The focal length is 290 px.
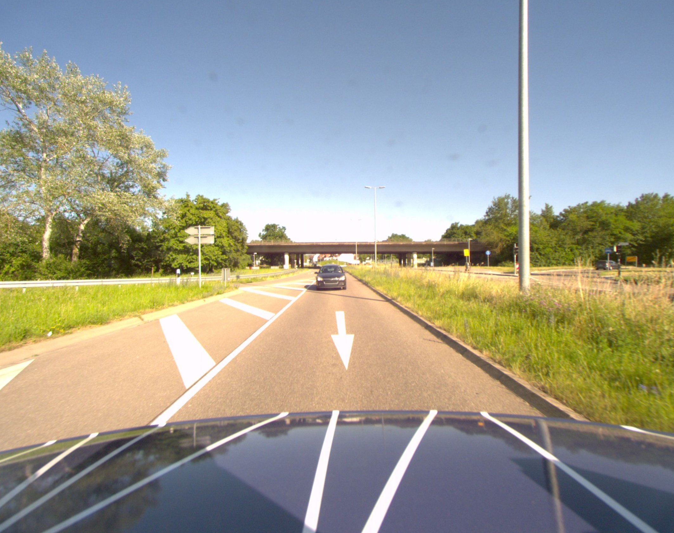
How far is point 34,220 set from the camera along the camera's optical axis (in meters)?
23.3

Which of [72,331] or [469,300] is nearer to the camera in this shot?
[72,331]

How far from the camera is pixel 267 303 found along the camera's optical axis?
12.4m

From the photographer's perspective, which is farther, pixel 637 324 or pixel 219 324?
pixel 219 324

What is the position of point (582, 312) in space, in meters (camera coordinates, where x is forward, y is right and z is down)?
(4.69, 3.96, 0.74)

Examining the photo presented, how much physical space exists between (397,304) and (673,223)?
8186 centimetres

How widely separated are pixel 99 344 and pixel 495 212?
259 ft

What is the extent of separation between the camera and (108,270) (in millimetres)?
36908

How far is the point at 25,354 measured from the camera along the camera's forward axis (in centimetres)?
538

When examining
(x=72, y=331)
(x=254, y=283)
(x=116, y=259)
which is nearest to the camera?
(x=72, y=331)

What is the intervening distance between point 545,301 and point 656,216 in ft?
276

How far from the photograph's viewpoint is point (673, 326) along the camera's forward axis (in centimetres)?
406

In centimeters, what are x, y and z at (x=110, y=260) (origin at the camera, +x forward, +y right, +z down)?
(3690, -2904, -70)

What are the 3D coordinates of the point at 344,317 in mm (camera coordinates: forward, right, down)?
(8783, 206, 1536)

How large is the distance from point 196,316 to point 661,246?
87962mm

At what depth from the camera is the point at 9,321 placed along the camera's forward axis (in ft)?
21.2

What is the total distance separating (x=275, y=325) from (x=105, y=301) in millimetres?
7118

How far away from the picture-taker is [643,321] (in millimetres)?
3826

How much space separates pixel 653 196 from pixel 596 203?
8.96 meters

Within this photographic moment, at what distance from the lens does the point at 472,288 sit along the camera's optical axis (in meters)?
9.80

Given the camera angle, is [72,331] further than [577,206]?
No

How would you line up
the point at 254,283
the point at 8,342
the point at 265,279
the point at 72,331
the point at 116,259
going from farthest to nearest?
the point at 116,259 → the point at 265,279 → the point at 254,283 → the point at 72,331 → the point at 8,342

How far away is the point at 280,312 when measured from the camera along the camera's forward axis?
9975 mm
